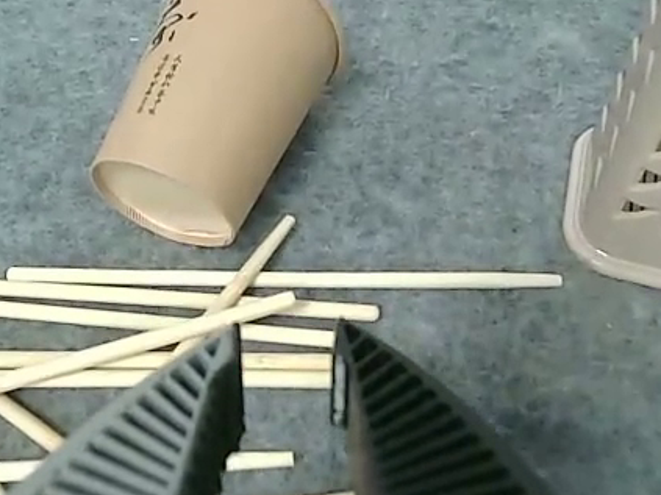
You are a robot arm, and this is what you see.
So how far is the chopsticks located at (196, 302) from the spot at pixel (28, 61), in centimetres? 15.0 cm
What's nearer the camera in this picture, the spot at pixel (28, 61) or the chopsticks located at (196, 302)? The chopsticks located at (196, 302)
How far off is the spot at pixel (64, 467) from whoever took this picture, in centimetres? 9.1 cm
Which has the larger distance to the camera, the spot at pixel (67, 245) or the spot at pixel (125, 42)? The spot at pixel (125, 42)
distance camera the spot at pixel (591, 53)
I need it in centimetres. 29.0 cm
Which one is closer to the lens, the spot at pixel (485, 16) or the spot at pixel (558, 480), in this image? The spot at pixel (558, 480)
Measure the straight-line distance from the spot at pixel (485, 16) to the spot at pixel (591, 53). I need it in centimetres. 4.7 cm
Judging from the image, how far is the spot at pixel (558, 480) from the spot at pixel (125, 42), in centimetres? 24.3 cm
